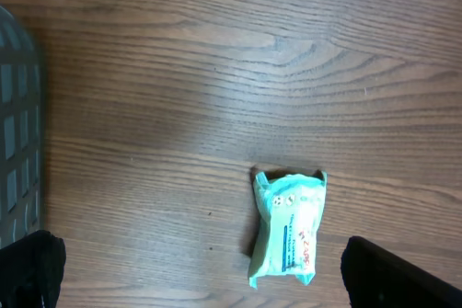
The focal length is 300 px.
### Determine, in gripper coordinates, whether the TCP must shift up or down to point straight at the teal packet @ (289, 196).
Shift down.

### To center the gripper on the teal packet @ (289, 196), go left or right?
Right, no doubt.

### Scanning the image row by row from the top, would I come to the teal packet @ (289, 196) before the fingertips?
Yes.

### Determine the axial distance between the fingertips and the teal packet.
16.4 cm or so.

